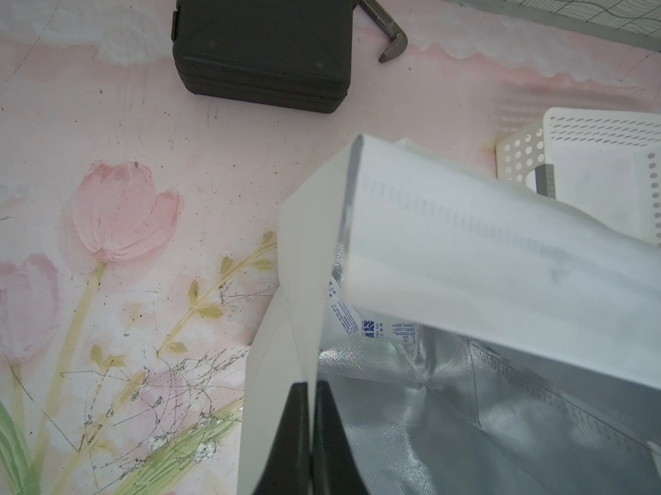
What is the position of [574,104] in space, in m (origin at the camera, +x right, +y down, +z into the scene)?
(0.388, -0.214, 0.473)

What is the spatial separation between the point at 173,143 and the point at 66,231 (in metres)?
0.144

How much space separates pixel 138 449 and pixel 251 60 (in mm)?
404

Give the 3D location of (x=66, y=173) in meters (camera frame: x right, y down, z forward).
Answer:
(-0.288, -0.076, 0.279)

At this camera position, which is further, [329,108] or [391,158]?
[329,108]

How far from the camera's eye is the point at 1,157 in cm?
26.3

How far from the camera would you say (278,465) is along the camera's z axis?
0.063 meters

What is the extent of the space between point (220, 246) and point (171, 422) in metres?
0.188

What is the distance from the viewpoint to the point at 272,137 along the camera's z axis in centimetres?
34.1

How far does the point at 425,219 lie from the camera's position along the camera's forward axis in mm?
70

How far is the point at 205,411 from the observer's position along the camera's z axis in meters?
0.307

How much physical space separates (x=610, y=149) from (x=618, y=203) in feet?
0.268

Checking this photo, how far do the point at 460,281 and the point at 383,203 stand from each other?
0.026m

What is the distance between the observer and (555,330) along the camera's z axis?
78mm

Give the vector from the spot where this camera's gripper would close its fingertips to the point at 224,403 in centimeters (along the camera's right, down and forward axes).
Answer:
(-11.4, 11.9, 21.7)

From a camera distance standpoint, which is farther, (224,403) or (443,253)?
(224,403)

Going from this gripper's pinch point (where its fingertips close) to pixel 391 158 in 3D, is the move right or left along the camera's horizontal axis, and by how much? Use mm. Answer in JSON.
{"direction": "right", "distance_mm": 22}

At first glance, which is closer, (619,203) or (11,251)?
(11,251)

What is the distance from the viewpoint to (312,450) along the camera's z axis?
74 millimetres

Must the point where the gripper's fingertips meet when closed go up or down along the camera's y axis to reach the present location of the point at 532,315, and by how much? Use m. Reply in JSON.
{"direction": "up", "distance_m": 0.032}

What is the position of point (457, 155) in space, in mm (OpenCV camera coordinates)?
(180, -123, 410)

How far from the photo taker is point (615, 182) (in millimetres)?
484

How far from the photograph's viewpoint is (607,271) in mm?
85

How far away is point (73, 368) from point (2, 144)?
0.768 feet

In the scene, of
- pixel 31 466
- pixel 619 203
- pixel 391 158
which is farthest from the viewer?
pixel 619 203

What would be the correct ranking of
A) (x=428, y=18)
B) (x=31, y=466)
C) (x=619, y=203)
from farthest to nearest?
(x=619, y=203) > (x=428, y=18) > (x=31, y=466)

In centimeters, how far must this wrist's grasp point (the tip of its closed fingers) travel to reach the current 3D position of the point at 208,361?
26.2
